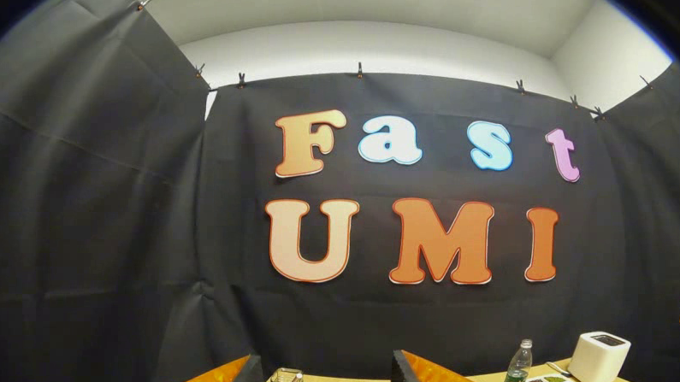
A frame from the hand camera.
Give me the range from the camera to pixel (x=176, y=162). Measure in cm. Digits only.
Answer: 83.1
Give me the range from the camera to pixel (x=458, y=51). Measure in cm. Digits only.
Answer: 120.9
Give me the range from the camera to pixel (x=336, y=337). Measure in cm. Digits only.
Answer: 72.7
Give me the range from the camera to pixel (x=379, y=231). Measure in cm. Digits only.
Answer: 83.7
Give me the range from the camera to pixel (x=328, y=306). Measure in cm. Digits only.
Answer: 76.6
